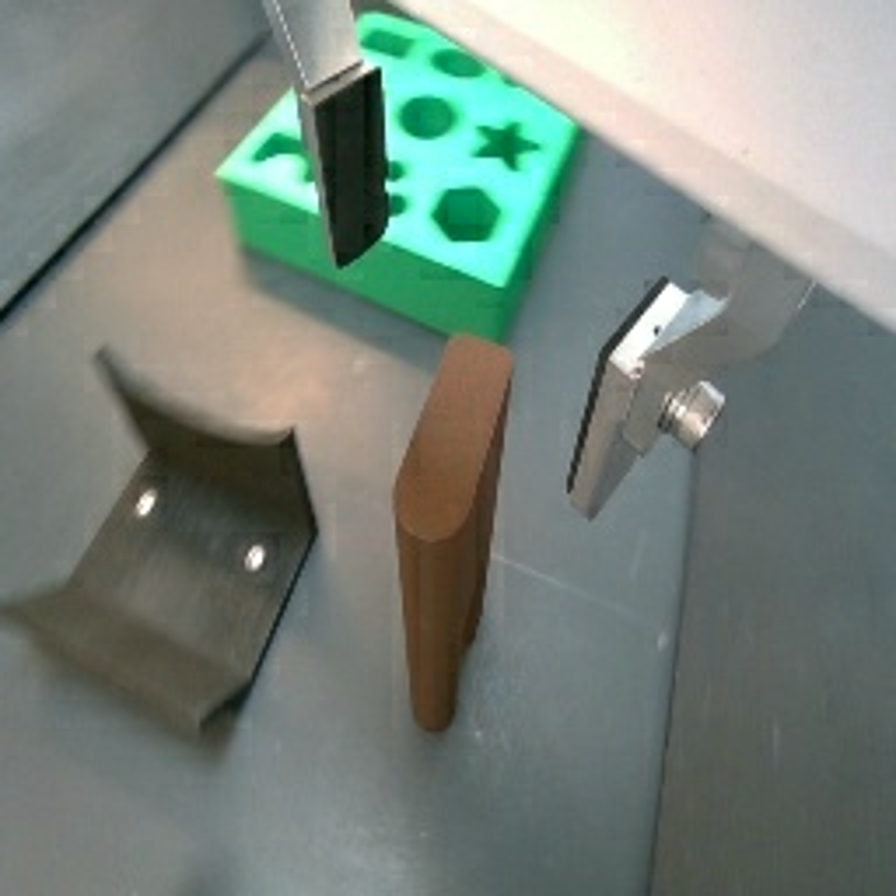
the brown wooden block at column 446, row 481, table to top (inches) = 6
